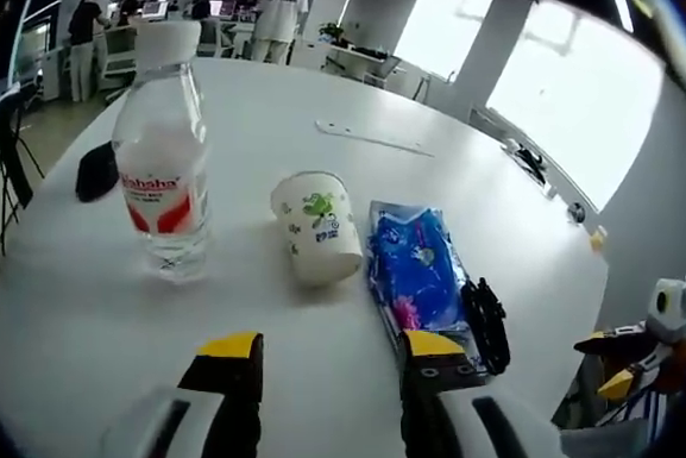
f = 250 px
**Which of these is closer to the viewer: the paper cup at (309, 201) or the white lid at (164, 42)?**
The white lid

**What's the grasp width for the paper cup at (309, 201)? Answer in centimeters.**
Approximately 5.6 centimeters

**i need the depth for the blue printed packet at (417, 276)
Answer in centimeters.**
Approximately 22.5 centimeters

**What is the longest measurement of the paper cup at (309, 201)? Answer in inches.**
Approximately 3.8 inches

